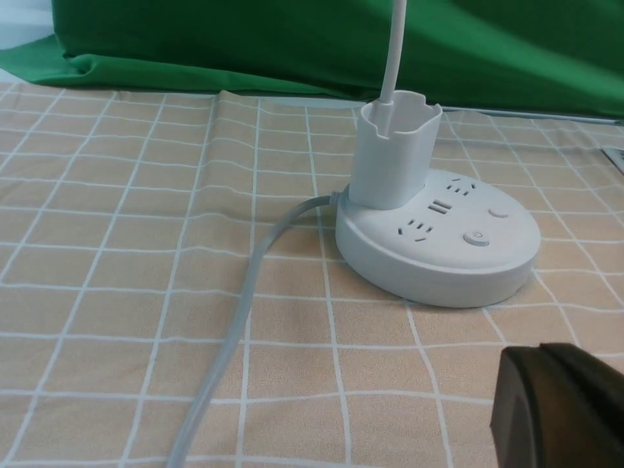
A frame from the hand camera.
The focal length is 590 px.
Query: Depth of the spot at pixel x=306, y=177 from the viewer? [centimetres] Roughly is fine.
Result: 47 cm
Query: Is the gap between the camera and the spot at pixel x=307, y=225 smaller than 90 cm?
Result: yes
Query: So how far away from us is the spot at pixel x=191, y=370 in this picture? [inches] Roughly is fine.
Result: 12 in
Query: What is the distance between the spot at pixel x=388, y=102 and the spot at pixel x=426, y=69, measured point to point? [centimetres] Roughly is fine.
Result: 28 cm
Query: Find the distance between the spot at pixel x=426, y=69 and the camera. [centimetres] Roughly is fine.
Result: 60 cm
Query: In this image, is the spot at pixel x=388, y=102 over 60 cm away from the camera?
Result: no
